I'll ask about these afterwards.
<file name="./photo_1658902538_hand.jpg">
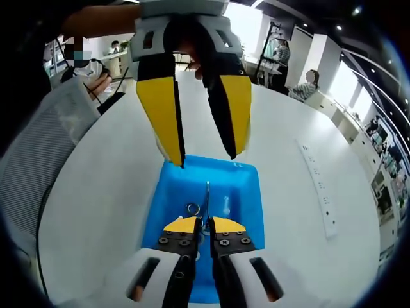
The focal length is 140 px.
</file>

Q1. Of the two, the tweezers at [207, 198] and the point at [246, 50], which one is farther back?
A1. The point at [246, 50]

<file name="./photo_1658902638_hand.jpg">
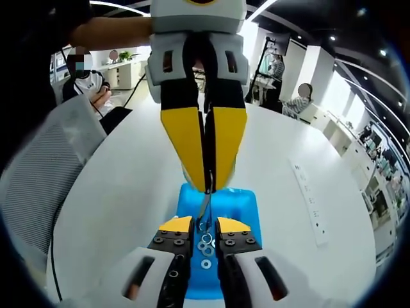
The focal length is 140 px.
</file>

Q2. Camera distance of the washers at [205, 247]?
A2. 6.9 inches

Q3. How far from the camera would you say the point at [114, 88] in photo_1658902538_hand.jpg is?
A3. 30.7 inches

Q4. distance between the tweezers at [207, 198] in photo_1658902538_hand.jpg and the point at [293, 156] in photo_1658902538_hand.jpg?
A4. 9.6 inches

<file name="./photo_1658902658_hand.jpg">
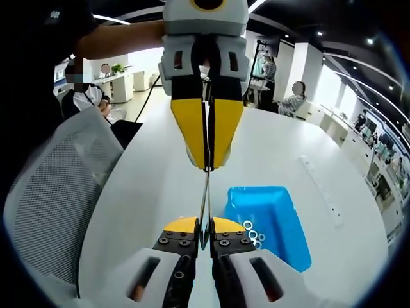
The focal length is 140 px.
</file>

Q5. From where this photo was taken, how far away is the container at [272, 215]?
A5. 9.1 inches

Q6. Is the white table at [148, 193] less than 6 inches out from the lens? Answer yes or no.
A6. No

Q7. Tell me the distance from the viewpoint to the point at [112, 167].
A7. 11.8 inches

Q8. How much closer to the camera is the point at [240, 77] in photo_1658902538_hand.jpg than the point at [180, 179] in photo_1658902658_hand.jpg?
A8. 8.5 inches

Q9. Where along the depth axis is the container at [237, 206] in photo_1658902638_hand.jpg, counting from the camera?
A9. 9.1 inches

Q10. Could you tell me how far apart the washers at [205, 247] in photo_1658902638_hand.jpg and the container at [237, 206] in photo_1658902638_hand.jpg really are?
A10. 3.7 inches

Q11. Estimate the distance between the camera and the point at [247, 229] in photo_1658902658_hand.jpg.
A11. 8.1 inches

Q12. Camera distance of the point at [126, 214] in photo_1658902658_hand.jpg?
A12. 7.9 inches

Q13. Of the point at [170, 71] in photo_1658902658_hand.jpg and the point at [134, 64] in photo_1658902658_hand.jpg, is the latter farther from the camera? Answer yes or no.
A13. Yes

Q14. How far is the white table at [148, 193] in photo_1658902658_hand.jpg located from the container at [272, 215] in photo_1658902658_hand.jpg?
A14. 10.0 inches

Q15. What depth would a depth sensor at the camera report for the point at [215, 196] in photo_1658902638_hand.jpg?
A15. 8.6 inches

